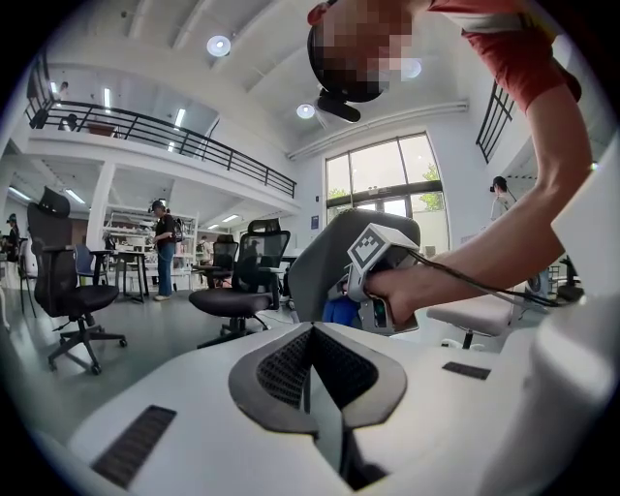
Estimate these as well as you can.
[request] Could you estimate how far the spot at pixel (308, 113) is from the camera in centimetres?
[reply] Maybe 330 cm.
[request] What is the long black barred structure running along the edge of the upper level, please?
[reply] A railing.
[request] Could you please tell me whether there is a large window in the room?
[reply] Yes, there is.
[request] I'd like the distance from the camera to the spot at pixel (303, 152). Report lengths in centimetres.
[reply] Close to 479 cm.
[request] What's the distance from my viewpoint to the spot at pixel (391, 327) in centimetres?
[reply] I'd say 18 cm.
[request] Depth estimate for the small blue sign seen at (314, 222), please. Report lengths in centimetres.
[reply] Somewhere near 483 cm.
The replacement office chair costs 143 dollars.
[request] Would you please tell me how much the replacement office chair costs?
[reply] 143 dollars.
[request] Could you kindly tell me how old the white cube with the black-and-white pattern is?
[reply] I can't tell its age from the photo.
